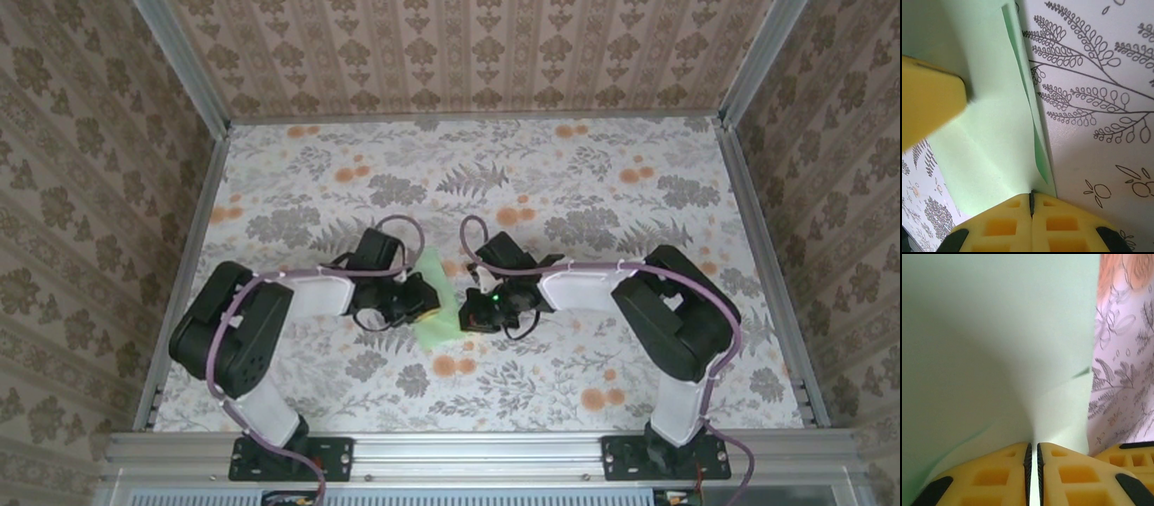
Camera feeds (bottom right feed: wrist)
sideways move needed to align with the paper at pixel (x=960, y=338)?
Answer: 0.8 inches left, approximately.
